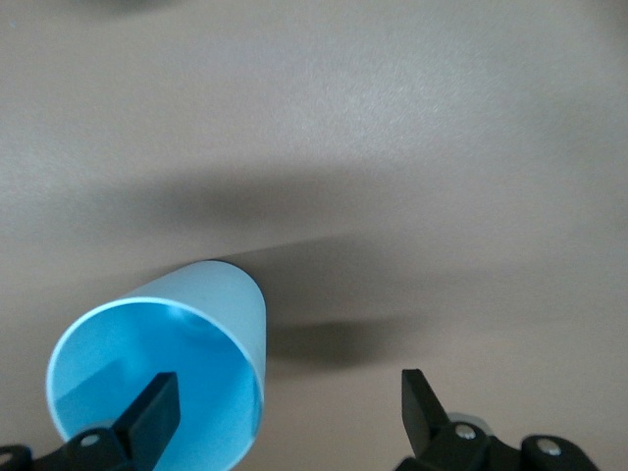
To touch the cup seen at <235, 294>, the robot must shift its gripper two centimetres left, three centimetres up and one centimetre forward.
